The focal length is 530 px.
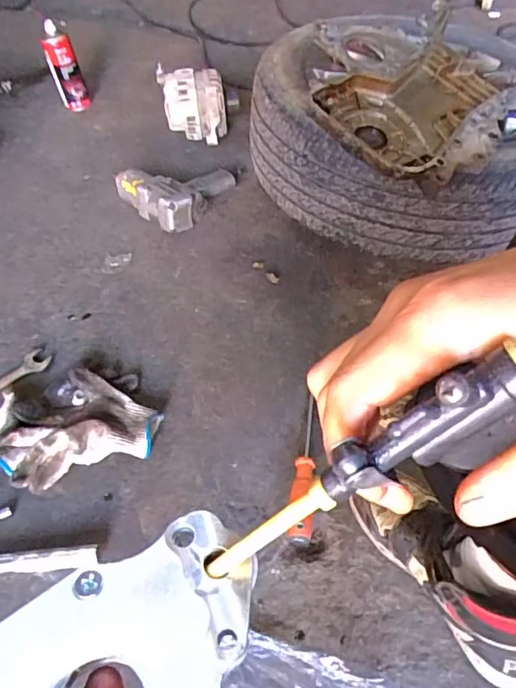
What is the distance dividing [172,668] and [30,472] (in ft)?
1.67

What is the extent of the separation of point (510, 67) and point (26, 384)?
1097mm

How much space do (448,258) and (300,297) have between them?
27.3 cm

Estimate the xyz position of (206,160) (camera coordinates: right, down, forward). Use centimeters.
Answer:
(-11.1, -39.2, 113.3)

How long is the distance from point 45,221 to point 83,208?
0.239 ft

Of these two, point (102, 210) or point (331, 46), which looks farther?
point (102, 210)

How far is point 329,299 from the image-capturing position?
0.94 metres

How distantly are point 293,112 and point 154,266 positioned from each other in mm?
341

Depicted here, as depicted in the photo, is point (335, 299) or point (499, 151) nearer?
point (499, 151)

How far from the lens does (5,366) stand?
787mm

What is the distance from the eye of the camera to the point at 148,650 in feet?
0.65

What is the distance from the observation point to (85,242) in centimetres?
94.3

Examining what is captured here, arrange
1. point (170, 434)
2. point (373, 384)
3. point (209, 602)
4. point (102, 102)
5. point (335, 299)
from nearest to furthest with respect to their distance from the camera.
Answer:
point (373, 384) < point (209, 602) < point (170, 434) < point (335, 299) < point (102, 102)

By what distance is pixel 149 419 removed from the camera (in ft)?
2.22

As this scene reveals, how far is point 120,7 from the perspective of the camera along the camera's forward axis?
1848 mm

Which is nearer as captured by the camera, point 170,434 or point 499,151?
point 170,434

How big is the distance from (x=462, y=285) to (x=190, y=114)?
1.02 m

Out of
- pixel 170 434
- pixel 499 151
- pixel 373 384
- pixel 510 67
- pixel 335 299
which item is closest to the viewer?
pixel 373 384

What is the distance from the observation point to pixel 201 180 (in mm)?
995

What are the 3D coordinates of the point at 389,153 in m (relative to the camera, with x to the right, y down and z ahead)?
(0.194, -0.281, 0.777)

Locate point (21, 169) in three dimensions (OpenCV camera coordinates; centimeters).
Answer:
(-48.7, -35.8, 108.9)

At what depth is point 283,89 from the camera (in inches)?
35.07

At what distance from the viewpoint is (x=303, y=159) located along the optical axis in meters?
0.88
